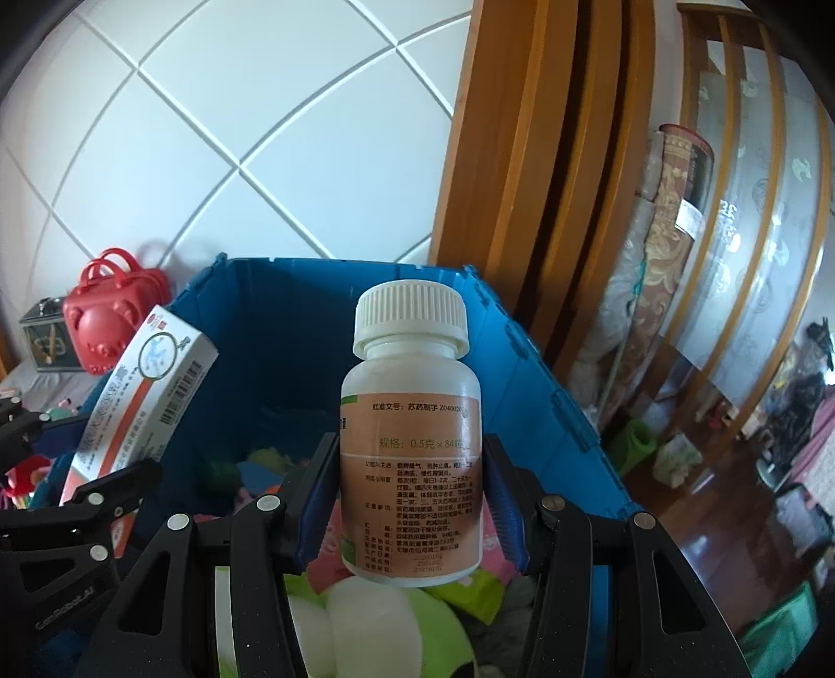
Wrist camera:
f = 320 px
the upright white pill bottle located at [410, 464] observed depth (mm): 89
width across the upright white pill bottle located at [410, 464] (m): 0.047
